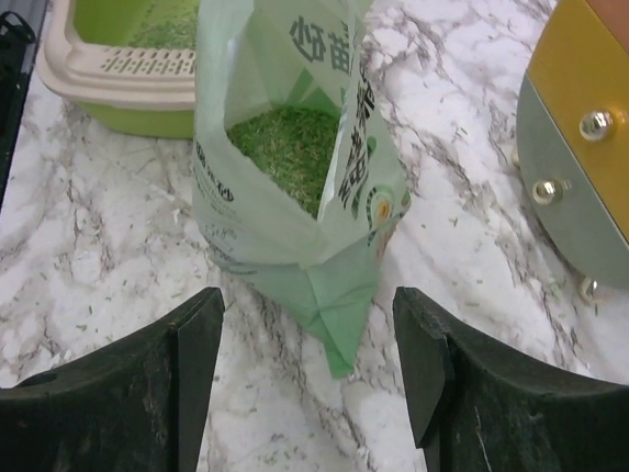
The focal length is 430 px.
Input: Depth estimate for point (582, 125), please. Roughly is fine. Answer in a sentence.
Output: Point (582, 125) sits about 12 inches away.
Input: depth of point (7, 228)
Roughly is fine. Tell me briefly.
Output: About 17 inches from the camera.
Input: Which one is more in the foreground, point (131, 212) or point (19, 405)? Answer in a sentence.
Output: It looks like point (19, 405) is nearer.
